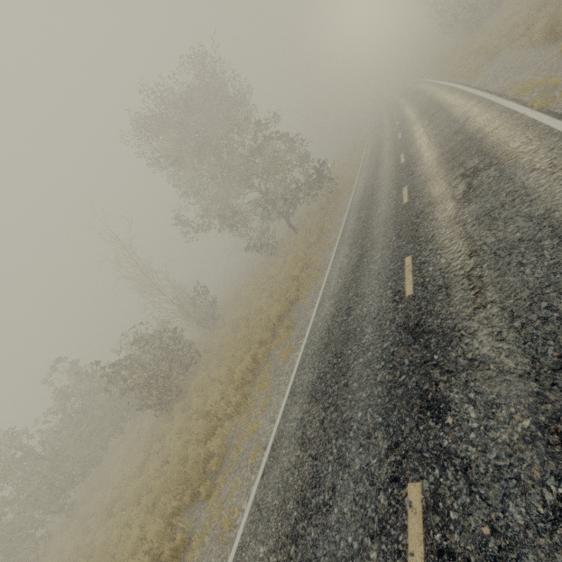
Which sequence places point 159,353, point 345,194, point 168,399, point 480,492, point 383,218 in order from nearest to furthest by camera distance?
point 480,492
point 383,218
point 168,399
point 159,353
point 345,194

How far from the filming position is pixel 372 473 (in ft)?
12.6

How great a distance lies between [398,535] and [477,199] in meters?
6.49

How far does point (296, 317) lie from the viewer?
36.3 feet

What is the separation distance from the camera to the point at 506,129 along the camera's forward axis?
25.8ft

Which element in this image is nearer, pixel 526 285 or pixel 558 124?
pixel 526 285

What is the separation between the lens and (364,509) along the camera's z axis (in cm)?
359

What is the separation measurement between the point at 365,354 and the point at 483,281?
2.40 m

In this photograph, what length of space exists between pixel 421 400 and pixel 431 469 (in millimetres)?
909

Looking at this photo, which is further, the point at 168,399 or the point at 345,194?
the point at 345,194

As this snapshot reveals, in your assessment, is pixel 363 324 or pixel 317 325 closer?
pixel 363 324

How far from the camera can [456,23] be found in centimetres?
2408

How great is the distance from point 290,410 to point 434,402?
11.7 feet

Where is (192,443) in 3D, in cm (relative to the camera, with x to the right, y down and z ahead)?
(-307, 565, 1005)

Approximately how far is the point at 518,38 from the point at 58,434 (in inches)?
1324

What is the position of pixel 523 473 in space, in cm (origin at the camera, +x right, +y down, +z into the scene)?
(226, 179, 267)

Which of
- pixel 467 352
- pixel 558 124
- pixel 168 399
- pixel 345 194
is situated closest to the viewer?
pixel 467 352

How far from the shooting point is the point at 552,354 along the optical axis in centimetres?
318

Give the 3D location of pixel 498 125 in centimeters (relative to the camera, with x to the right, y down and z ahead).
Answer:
(636, -454, 840)

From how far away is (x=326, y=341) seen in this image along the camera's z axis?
7.47 m

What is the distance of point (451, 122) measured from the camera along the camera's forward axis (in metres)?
12.1
